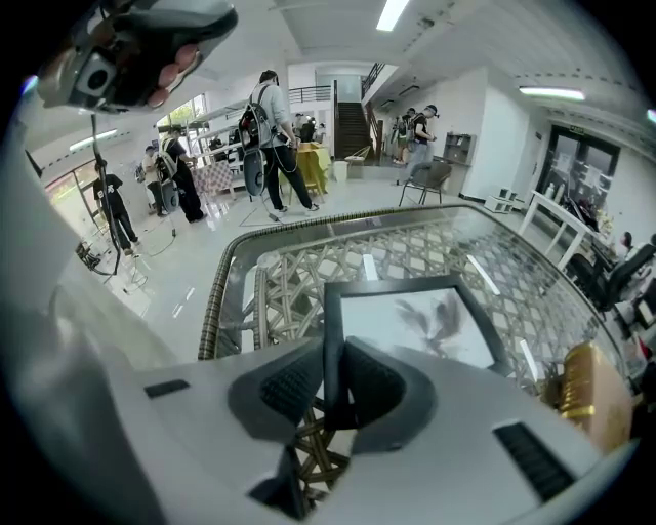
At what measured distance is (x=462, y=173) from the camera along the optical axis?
227.3cm

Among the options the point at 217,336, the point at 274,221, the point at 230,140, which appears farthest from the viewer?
the point at 230,140

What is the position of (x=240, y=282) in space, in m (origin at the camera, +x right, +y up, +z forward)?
(-0.121, -0.029, 0.180)

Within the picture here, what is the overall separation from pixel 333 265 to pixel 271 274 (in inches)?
3.21

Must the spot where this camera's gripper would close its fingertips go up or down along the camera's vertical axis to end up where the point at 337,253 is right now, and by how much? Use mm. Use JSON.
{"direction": "up", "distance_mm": 62}

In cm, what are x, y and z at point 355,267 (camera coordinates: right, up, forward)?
(2.7, -0.9, 19.7)

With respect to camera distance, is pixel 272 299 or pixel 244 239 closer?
pixel 272 299

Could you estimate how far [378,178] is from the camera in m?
3.173

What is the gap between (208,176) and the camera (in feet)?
5.546

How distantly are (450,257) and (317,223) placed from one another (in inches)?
8.86

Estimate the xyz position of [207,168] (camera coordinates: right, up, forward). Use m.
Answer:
(-1.791, 1.294, 1.626)

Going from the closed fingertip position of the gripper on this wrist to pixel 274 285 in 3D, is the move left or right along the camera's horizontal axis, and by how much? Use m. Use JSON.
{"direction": "left", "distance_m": 0.064}

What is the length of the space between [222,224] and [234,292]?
2128mm

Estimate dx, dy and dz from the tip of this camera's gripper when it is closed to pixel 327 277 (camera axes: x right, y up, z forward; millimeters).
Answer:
(-1, 32, 79)

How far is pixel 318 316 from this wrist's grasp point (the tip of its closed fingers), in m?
0.042

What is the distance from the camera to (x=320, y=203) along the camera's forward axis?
6.835ft

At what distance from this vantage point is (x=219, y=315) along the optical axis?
5.32 inches

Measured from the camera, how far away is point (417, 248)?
222mm

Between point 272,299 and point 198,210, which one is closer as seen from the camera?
point 272,299

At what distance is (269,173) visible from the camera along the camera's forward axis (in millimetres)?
1394

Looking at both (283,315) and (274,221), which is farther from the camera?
(274,221)

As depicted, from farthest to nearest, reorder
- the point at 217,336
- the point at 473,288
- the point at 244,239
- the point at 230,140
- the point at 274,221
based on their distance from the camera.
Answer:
the point at 230,140 > the point at 274,221 > the point at 244,239 > the point at 473,288 > the point at 217,336

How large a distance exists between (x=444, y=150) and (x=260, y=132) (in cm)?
371.1

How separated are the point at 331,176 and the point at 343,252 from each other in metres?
3.394

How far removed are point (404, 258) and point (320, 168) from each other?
192.6cm

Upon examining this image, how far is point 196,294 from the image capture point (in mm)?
945

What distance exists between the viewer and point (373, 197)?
2264mm
